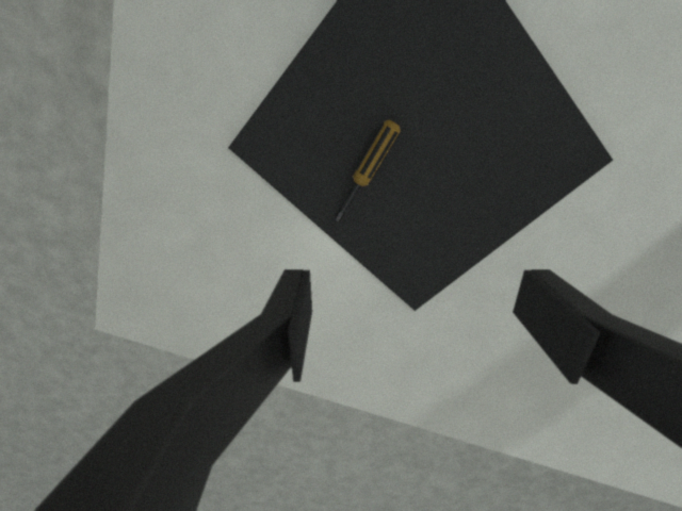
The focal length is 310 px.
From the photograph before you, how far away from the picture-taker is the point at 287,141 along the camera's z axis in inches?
11.22

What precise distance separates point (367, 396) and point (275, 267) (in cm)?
22.9

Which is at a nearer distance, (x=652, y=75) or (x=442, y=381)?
(x=652, y=75)

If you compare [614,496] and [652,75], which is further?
[614,496]

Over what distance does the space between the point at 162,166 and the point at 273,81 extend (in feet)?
0.446

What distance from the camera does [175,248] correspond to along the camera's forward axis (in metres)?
0.340

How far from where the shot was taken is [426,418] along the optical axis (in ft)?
1.471

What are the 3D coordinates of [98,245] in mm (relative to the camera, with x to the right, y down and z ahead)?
(-966, -40, 1239)

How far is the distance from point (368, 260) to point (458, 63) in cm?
19.4

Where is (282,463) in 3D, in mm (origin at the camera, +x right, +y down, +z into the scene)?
(-343, 1231, 1837)

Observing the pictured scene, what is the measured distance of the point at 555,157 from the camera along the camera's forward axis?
284 millimetres

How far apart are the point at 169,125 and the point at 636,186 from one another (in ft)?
1.448

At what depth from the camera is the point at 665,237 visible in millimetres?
317

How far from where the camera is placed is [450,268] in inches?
13.28

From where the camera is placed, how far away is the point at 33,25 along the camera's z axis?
0.923 metres

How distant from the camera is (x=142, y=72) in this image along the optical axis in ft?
0.876

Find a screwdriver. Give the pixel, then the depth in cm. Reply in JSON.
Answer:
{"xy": [371, 161], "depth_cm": 27.4}

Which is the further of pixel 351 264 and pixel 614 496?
pixel 614 496
